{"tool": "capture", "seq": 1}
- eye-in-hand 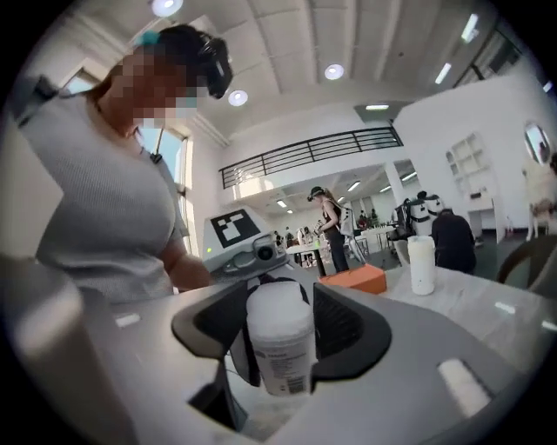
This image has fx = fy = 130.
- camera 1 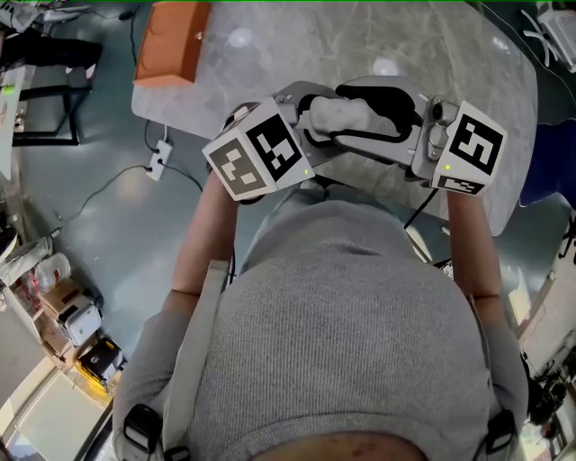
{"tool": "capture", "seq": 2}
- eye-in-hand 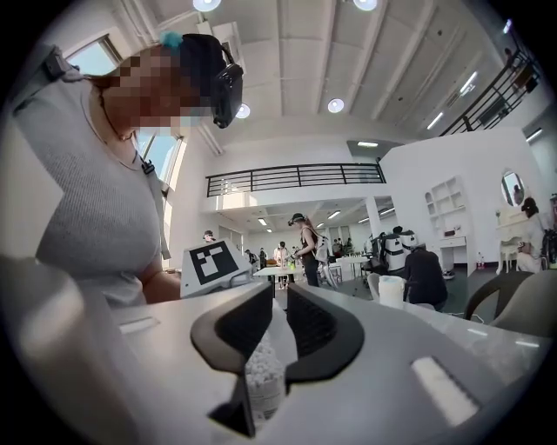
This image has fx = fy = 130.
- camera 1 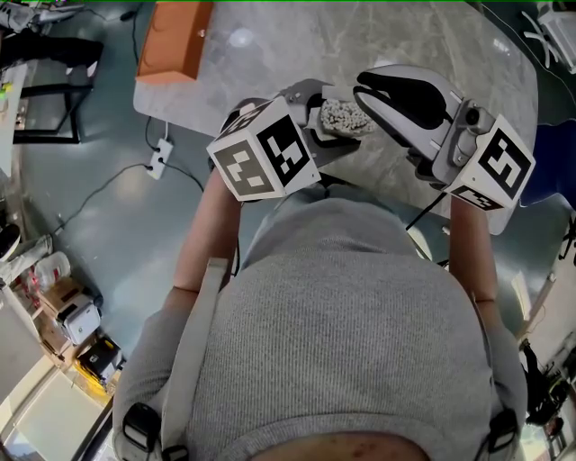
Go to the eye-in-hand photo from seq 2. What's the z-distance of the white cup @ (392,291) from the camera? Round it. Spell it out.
Thirty-three centimetres.
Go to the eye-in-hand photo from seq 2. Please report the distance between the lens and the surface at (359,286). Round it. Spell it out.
Two hundred seventy-six centimetres.
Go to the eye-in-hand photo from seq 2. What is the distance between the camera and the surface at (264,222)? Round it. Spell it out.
Five hundred thirty-eight centimetres.
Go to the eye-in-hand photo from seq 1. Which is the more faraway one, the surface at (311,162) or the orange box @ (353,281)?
The surface at (311,162).
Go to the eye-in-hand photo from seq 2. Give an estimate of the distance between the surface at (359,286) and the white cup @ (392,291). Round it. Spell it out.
Three hundred twenty-five centimetres.
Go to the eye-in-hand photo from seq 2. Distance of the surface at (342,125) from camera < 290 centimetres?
No.
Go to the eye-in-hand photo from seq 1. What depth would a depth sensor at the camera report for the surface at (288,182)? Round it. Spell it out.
Three hundred sixty-six centimetres.
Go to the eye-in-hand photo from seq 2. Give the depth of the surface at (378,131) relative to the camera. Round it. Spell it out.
Four hundred forty-three centimetres.
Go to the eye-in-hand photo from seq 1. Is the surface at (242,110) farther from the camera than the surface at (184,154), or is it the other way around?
The surface at (242,110).
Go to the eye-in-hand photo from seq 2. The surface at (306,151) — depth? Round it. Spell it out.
Four hundred thirty-one centimetres.
